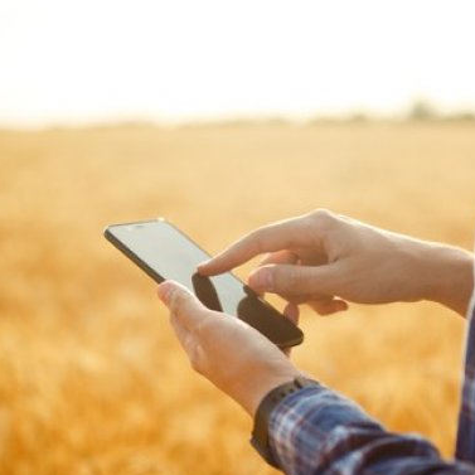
- For this image, determine the depth of the wristwatch.
- approximately 0.608 m
- How far is the shirt cuff @ column 311, row 430 away from the wristwatch @ column 265, row 416?
- approximately 0.048 m
- What distance is the shirt cuff from the camera at?
- approximately 0.569 m
